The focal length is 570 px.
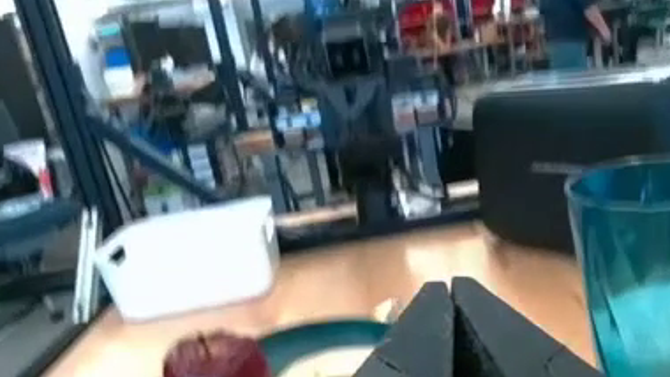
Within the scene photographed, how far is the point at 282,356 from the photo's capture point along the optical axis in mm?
485

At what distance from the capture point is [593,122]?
0.528 m

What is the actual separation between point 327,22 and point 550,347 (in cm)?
57.5

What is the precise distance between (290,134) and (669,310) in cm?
42.5

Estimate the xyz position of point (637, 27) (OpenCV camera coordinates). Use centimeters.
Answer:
(277.9, -148.4, 508.7)

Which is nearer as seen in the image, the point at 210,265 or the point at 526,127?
the point at 526,127

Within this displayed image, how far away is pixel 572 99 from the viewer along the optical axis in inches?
21.40

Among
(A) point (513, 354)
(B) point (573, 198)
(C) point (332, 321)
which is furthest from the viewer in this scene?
(C) point (332, 321)

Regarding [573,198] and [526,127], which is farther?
[526,127]

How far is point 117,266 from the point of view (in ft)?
2.174

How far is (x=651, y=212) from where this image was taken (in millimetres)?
256

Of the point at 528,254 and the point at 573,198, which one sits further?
the point at 528,254

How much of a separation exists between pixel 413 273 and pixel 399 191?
6.33 inches

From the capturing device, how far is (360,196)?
78.7 centimetres

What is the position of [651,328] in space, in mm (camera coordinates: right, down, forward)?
(163, 72, 278)

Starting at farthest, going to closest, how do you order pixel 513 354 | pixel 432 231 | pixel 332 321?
1. pixel 432 231
2. pixel 332 321
3. pixel 513 354

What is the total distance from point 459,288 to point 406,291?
1.693 ft

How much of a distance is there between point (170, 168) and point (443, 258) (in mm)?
389

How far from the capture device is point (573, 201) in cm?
29.1

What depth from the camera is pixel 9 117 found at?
3733 millimetres

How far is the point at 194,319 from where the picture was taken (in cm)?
65.0

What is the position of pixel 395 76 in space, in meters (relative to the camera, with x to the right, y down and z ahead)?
(0.065, -0.118, 0.607)
